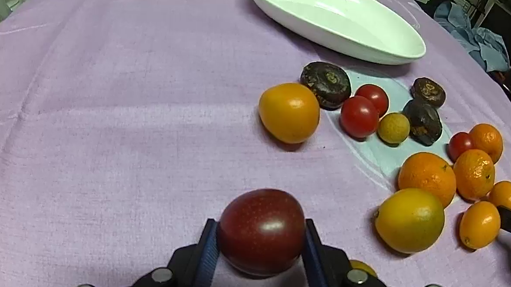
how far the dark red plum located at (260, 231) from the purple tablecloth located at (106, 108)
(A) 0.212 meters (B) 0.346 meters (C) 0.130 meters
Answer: (C) 0.130 meters
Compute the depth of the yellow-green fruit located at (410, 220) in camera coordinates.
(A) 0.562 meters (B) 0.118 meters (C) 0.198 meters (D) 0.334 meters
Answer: (B) 0.118 meters
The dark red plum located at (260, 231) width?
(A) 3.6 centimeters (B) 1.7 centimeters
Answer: (A) 3.6 centimeters
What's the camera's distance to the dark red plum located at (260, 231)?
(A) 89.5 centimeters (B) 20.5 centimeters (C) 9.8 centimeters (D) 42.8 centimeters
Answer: (C) 9.8 centimeters
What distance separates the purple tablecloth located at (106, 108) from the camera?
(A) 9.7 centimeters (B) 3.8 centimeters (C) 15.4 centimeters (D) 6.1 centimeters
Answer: (C) 15.4 centimeters
